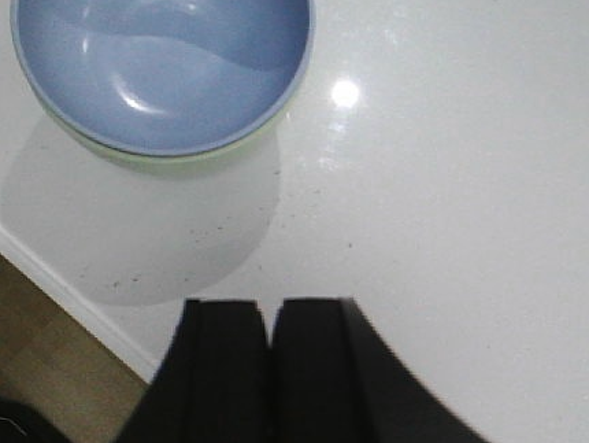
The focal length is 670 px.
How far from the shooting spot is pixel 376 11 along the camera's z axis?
398mm

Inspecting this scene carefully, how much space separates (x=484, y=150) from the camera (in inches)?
14.58

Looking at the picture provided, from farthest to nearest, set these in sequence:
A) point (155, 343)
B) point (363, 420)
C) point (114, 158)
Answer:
1. point (155, 343)
2. point (114, 158)
3. point (363, 420)

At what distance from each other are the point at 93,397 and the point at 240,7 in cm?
82.6

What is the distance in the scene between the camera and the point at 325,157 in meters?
0.36

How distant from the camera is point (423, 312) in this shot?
33.5cm

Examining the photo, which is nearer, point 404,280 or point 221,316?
point 221,316

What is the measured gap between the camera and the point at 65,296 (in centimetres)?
32.4

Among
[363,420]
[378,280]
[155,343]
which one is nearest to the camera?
[363,420]

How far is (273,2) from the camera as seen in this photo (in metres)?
0.34

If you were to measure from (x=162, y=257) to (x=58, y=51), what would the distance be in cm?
11.2

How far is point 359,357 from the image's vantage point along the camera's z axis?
0.10 metres

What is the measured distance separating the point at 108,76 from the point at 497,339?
233 mm

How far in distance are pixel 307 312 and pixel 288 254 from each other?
0.747ft

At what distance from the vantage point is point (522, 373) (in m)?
0.33

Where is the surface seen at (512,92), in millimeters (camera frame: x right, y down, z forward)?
(123, -73, 385)

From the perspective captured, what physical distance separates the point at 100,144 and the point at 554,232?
23.0 centimetres

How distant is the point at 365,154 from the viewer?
0.36 meters

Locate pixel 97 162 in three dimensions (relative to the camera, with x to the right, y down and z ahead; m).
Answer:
(-0.103, -0.031, 0.348)

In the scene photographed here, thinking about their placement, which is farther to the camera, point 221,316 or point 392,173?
point 392,173

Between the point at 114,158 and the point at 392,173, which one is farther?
the point at 392,173

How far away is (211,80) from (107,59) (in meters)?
0.06

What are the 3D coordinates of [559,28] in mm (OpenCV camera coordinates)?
(157, -115, 405)
